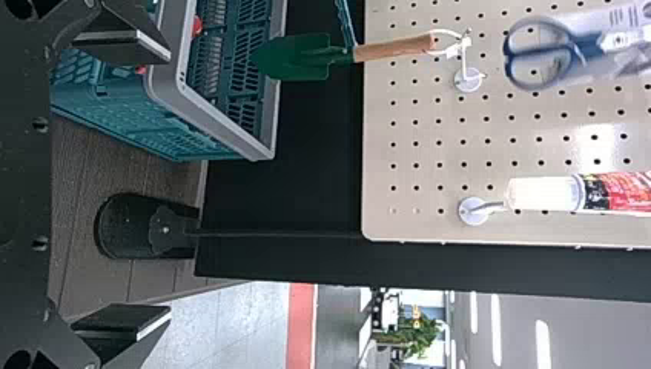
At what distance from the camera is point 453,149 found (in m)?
0.419

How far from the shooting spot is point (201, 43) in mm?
503

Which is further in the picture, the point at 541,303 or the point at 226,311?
the point at 541,303

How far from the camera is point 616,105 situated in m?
0.386

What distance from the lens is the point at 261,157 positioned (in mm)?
429

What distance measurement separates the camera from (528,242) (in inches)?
15.12

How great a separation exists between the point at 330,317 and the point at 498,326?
1.811 meters

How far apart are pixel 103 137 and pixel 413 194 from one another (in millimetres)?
368

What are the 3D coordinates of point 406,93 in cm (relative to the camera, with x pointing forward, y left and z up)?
(44.7, -10.1, 12.1)

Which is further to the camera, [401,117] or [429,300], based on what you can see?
[429,300]

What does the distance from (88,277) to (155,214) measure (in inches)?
4.14

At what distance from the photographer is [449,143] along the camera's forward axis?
1.384 ft

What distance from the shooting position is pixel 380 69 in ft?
1.513

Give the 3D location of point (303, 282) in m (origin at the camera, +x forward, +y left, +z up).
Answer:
(0.477, 0.039, -0.142)

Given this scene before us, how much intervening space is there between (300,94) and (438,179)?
249 millimetres

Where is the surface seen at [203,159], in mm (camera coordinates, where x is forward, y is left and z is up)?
(454, 173, 32)

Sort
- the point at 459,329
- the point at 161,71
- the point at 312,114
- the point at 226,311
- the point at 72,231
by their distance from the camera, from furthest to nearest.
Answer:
1. the point at 459,329
2. the point at 226,311
3. the point at 312,114
4. the point at 72,231
5. the point at 161,71

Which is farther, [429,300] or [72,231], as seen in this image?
[429,300]

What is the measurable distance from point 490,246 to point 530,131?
0.151 m

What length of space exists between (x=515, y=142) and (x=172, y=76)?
0.379 meters

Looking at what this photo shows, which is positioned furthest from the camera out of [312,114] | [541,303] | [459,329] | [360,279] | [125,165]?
[459,329]

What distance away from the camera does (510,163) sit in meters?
0.401

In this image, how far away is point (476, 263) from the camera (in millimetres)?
426
